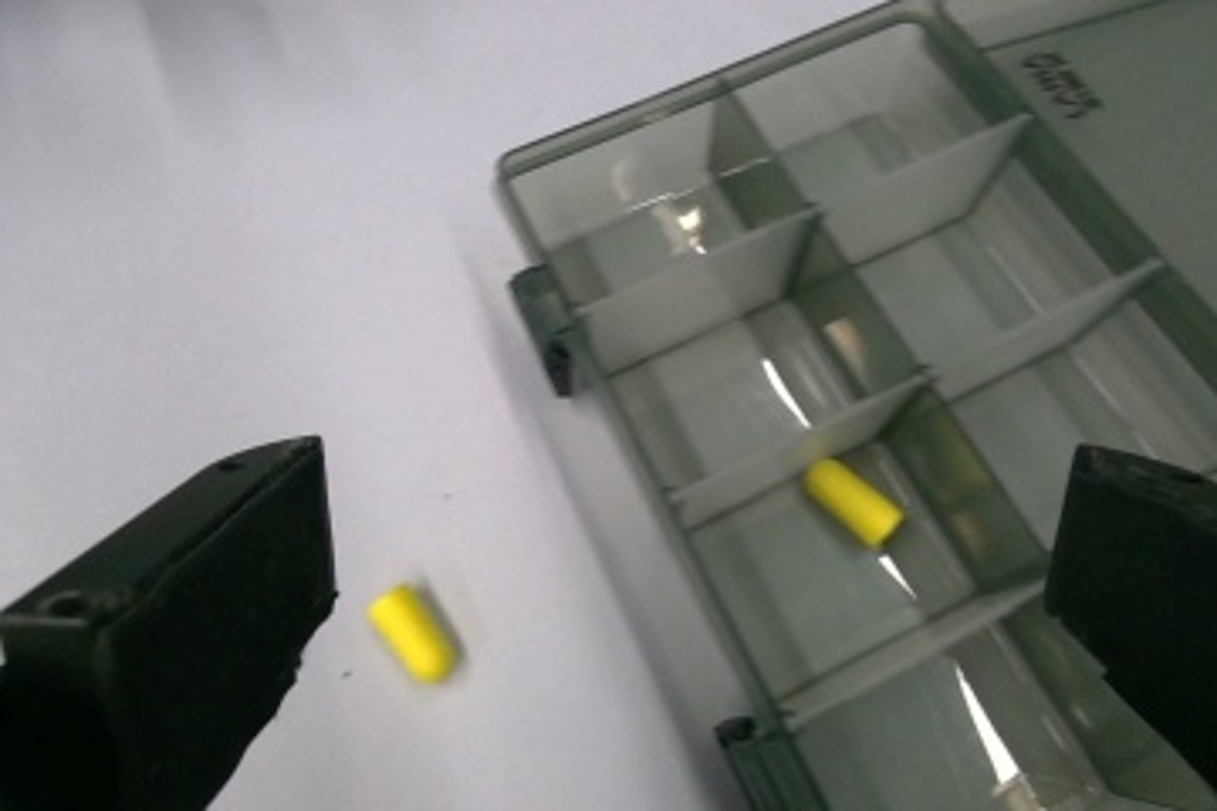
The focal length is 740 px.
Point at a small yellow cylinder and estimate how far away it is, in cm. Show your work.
Pixel: (836, 488)
Edge pixels: (814, 467), (891, 533)
Span in pixels = √((891 - 814)² + (533 - 467)²) = 101 px
Physical span ≈ 2.4 cm
Depth = focal length · physical span / span in pixels = 740 · 2.4 / 101 = 17.6 cm
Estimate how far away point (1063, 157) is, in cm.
18.2
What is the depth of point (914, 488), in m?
0.190
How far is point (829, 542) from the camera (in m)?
0.189
